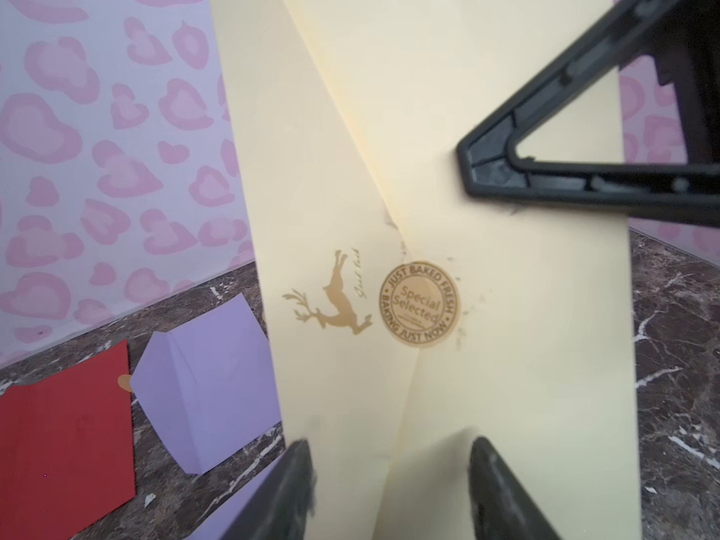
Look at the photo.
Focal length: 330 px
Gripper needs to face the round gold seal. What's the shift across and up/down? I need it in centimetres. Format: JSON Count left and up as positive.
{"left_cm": -0.9, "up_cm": 3.4}
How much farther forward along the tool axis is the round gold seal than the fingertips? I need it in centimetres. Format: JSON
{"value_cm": 2.0}
